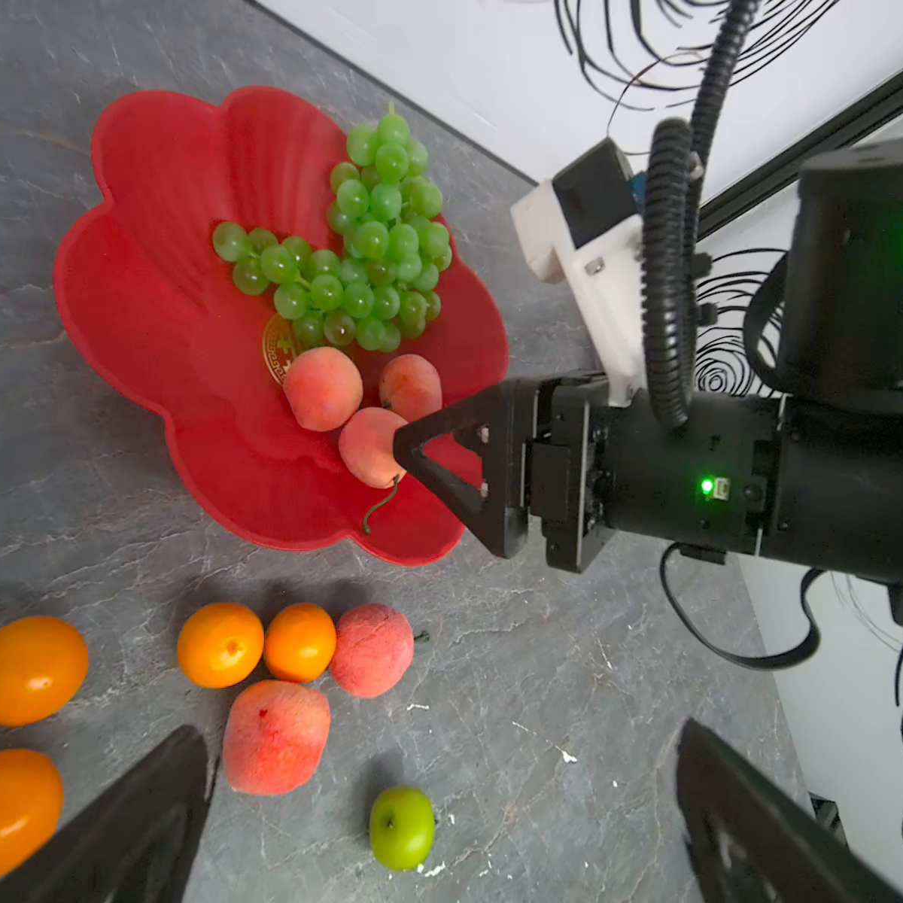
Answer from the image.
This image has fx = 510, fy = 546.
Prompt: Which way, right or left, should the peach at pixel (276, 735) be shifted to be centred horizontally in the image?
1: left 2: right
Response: 2

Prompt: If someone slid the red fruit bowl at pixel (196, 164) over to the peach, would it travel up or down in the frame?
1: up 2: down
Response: 2

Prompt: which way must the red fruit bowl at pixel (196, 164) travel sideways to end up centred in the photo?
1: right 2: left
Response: 1

